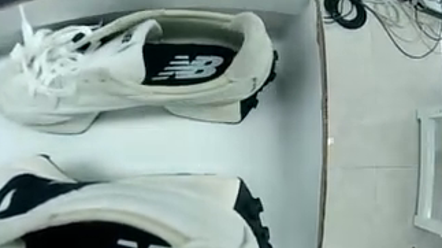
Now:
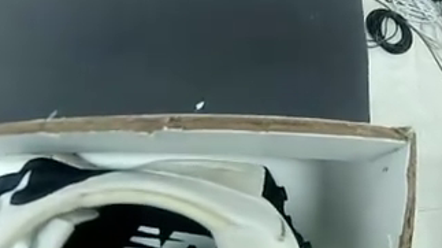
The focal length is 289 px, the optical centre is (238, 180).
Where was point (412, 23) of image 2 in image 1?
[367, 3]
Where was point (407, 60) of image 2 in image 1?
[361, 35]
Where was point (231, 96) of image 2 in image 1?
hidden
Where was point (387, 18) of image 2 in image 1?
out of view
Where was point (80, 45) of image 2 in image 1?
out of view
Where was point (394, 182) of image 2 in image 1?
[310, 7]
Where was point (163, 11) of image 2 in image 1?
out of view
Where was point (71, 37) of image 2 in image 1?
out of view
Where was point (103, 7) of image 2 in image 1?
out of view
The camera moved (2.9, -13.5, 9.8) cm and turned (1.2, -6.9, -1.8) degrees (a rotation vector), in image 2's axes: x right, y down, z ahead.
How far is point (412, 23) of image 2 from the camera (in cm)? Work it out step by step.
Match in image 1: (367, 3)
Lens distortion: too large to triangulate
Depth ≈ 91.3 cm
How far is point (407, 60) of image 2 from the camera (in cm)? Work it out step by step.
Match in image 1: (361, 35)
Lens distortion: too large to triangulate
Depth ≈ 93.8 cm
